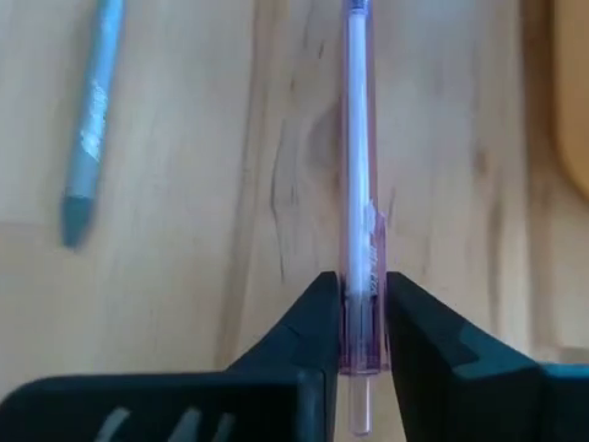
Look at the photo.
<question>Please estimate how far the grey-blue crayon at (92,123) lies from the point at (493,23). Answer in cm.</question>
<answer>roughly 14.2 cm</answer>
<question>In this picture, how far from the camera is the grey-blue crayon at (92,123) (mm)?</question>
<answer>It's 127 mm away.</answer>
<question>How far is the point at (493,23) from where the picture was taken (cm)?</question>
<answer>Close to 14.0 cm.</answer>
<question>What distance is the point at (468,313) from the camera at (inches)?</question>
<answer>Maybe 4.5 in.</answer>
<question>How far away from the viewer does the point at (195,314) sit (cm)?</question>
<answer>Around 11.5 cm.</answer>
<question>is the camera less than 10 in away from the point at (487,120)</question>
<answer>yes</answer>
